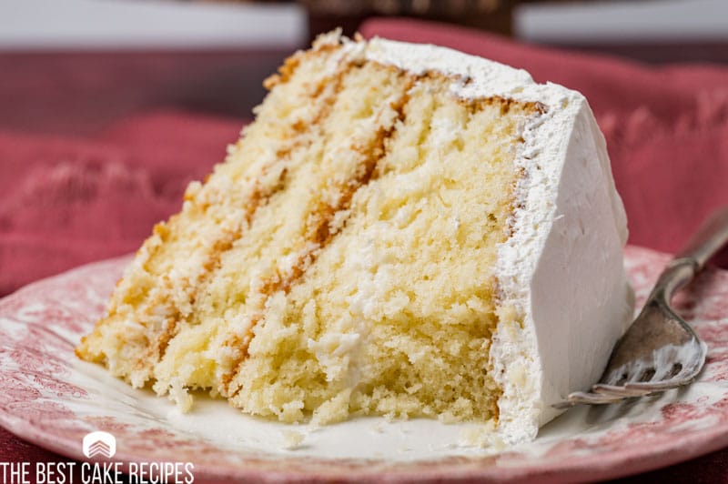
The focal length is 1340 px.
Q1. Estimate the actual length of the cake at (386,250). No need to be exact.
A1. 13 cm

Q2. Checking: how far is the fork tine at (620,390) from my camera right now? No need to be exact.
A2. 28 cm

